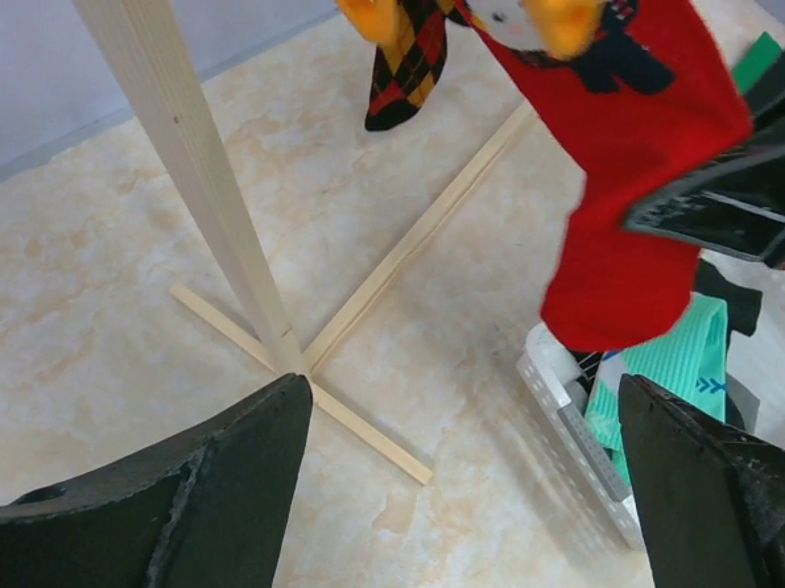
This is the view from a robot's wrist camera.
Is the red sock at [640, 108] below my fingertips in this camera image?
No.
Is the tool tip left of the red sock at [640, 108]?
yes
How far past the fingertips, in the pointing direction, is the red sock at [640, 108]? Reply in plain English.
Counting only the direction the gripper points, the red sock at [640, 108] is ahead of the jaw tips by 134 mm.
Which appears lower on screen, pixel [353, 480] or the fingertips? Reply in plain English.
In the picture, pixel [353, 480] appears lower than the fingertips.
